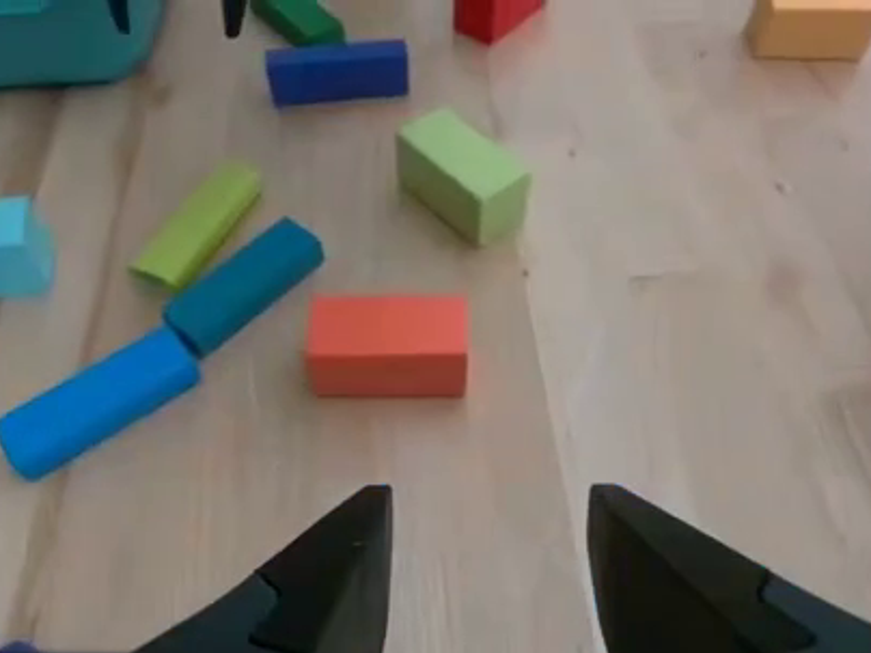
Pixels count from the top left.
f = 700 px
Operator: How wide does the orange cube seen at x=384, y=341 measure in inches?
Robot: 1.5
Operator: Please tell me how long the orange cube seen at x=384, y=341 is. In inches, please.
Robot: 2.3
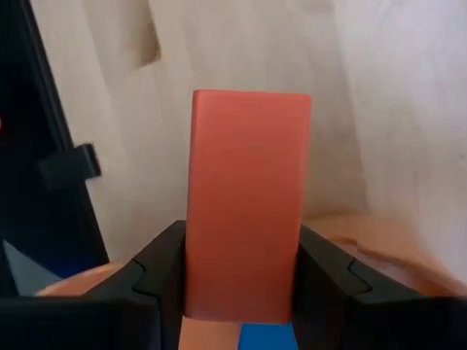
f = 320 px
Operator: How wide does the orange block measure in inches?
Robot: 1.1
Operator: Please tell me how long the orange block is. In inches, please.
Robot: 2.3
